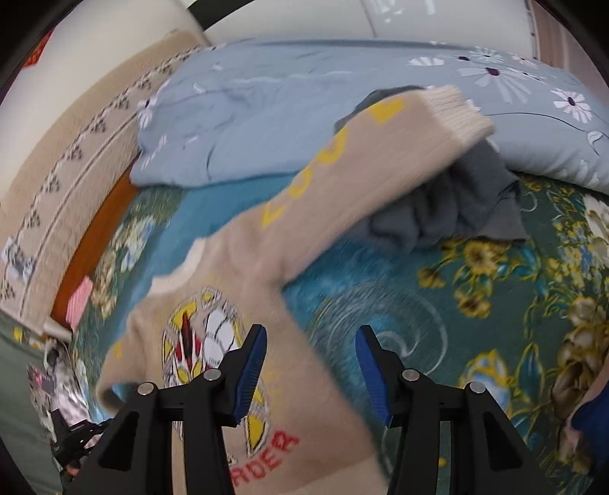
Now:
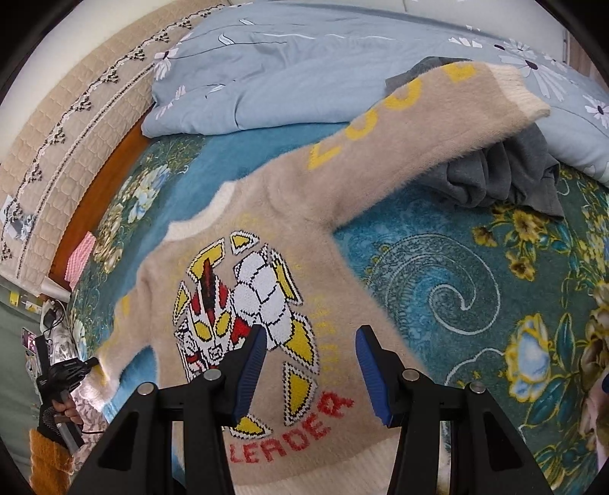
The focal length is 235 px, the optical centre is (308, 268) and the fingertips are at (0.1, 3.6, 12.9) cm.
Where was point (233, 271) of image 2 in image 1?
[203, 324]
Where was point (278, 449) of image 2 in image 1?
[242, 476]
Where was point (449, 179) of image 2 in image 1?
[373, 232]
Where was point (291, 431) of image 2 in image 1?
[251, 462]
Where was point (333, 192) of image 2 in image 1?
[277, 252]
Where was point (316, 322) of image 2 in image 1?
[264, 371]
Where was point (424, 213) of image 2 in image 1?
[368, 260]
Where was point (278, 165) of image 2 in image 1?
[238, 225]
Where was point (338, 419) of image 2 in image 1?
[288, 453]
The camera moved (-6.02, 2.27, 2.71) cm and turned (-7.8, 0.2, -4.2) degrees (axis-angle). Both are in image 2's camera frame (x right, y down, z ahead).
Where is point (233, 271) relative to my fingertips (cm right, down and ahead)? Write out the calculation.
Same point in image 1: (203, 324)
Lens distortion: too large to triangulate
Depth ≈ 27.6 cm
Right of the camera ≈ -9.1 cm
Down from the camera ≈ 0.4 cm
From the fingertips = (right, down, depth) − fingertips = (-9.1, 0.4, 27.6) − (0.1, 3.6, 12.9) = (-9.2, -3.2, 14.7) cm
Between the fingers? no
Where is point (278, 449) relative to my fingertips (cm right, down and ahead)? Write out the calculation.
Same point in image 1: (242, 476)
Lens distortion: too large to triangulate
Depth ≈ 17.7 cm
Right of the camera ≈ -3.0 cm
Down from the camera ≈ 17.7 cm
From the fingertips = (right, down, depth) − fingertips = (-3.0, 17.7, 17.7) − (0.1, 3.6, 12.9) = (-3.1, 14.1, 4.8) cm
Between the fingers? no
